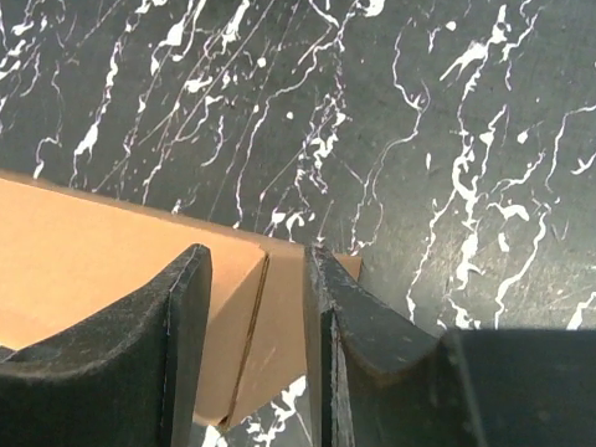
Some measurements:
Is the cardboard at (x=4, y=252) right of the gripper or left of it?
left
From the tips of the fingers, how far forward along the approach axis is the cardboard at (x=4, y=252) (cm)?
3.1
